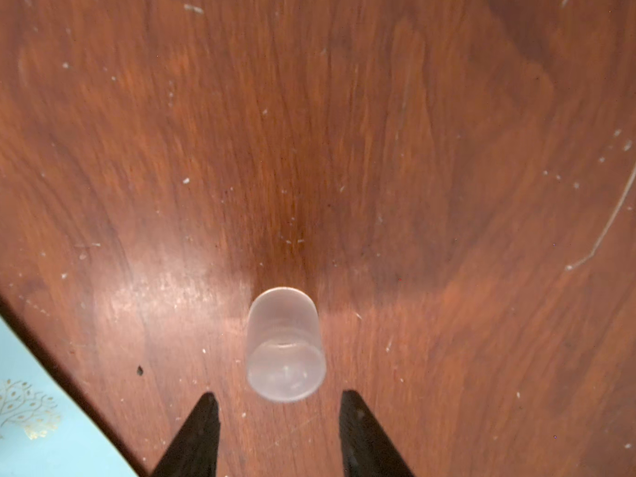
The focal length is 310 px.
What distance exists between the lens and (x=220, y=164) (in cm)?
9.2

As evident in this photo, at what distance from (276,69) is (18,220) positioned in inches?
3.67

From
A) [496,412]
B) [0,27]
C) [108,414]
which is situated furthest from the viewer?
[496,412]

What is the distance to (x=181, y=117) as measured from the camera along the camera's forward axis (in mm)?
85

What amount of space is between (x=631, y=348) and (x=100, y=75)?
21.5 centimetres

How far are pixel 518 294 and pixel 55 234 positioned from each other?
0.166m

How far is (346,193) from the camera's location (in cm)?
10.2

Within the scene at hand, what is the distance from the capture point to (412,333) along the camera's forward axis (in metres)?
0.128

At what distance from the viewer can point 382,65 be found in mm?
89

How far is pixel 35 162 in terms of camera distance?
0.274 feet

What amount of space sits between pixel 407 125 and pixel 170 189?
0.075 meters

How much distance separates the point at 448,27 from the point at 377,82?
2.2 centimetres

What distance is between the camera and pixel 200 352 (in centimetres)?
11.8

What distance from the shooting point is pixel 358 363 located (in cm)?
13.1

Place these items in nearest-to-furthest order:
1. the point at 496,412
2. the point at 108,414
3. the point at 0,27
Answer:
the point at 0,27, the point at 108,414, the point at 496,412

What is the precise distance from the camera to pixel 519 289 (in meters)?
0.126

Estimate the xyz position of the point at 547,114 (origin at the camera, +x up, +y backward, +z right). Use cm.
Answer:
(3.5, -10.1, 6.7)

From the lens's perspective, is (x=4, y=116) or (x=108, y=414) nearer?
(x=4, y=116)

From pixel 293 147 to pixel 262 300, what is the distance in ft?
0.167

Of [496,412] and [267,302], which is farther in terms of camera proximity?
[496,412]

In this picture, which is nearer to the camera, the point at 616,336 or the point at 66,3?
the point at 66,3

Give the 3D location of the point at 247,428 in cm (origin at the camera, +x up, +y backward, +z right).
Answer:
(-7.9, -13.8, -3.3)

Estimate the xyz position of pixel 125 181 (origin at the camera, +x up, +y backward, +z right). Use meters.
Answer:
(0.017, -0.090, -0.060)
